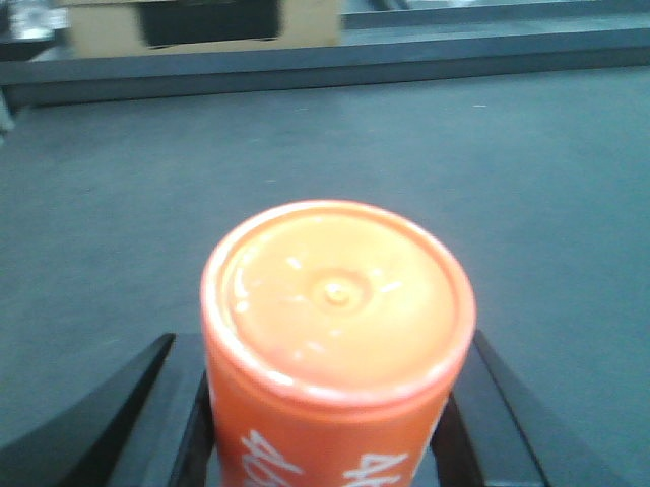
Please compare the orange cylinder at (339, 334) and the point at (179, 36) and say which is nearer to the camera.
the orange cylinder at (339, 334)
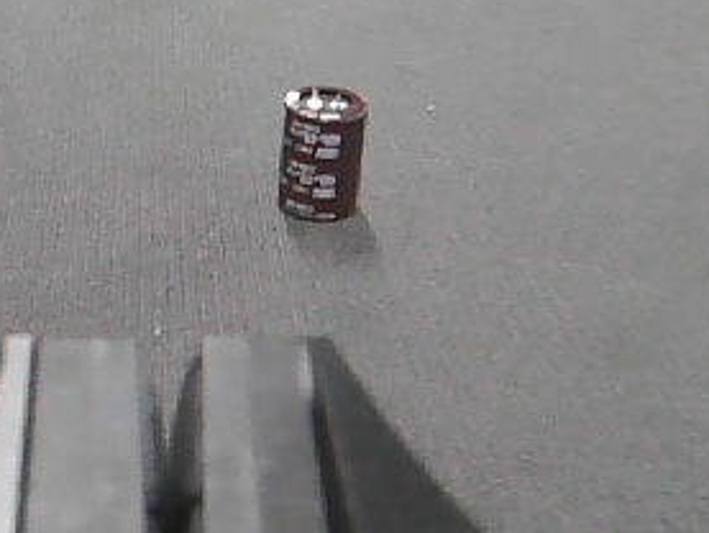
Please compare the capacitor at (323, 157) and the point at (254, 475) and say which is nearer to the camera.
the point at (254, 475)
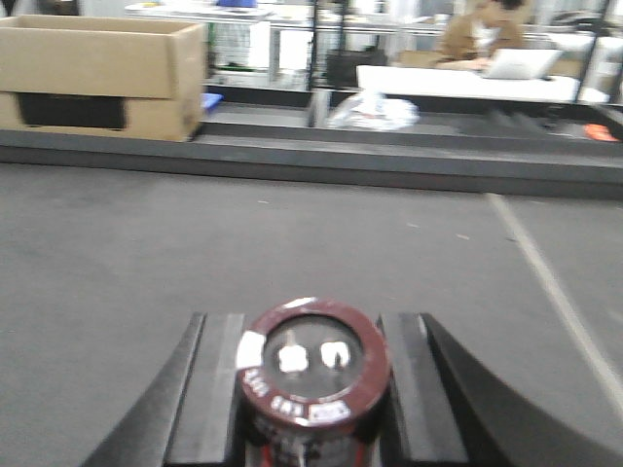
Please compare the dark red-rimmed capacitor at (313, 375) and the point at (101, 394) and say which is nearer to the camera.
the dark red-rimmed capacitor at (313, 375)
